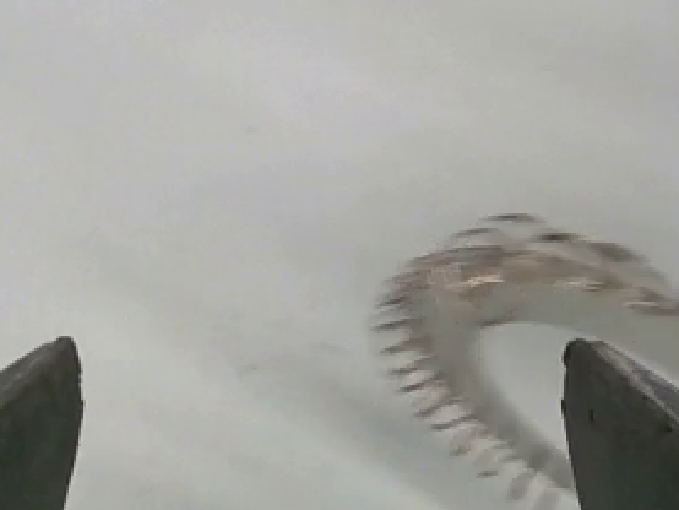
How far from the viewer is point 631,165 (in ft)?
1.561

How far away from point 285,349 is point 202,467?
6.5cm

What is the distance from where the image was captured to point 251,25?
537 mm

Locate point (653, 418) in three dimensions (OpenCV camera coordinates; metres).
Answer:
(0.037, 0.019, 0.113)

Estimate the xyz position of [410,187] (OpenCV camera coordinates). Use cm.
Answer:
(3.5, -3.4, 48.0)

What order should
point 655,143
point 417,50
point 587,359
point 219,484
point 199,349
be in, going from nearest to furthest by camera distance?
point 587,359
point 219,484
point 199,349
point 655,143
point 417,50

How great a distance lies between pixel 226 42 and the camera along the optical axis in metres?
0.533

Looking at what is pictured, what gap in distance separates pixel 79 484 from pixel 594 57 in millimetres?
335

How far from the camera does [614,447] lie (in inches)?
5.01

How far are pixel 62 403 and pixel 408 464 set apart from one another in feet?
0.964

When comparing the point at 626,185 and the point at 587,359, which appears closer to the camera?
the point at 587,359

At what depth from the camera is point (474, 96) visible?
50.2 centimetres

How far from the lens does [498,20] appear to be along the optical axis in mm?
525

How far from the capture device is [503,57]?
51.3cm

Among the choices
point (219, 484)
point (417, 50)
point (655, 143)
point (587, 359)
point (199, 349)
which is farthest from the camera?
point (417, 50)

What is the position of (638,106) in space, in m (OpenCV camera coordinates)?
(0.153, -0.076, 0.492)

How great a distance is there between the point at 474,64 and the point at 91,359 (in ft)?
0.817

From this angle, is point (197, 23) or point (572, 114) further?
point (197, 23)

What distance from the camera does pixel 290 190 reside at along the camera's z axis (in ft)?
1.593

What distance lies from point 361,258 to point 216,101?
12.4cm

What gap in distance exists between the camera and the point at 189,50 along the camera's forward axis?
533 mm

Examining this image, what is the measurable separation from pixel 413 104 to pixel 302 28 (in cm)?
8.1

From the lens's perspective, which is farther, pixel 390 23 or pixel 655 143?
pixel 390 23
